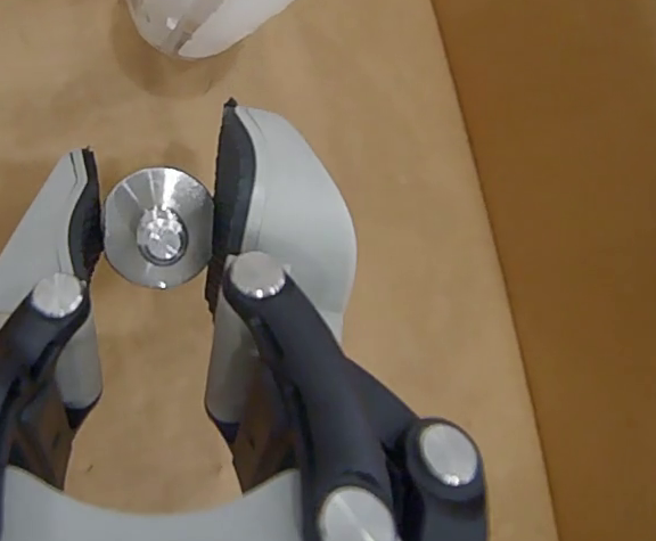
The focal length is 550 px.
* **distance from camera to the spot at column 107, row 358:** 16.1 cm
* **the spot at column 495, row 126 range from camera:** 17.8 cm
* **camera range to the spot at column 133, row 393:** 16.6 cm
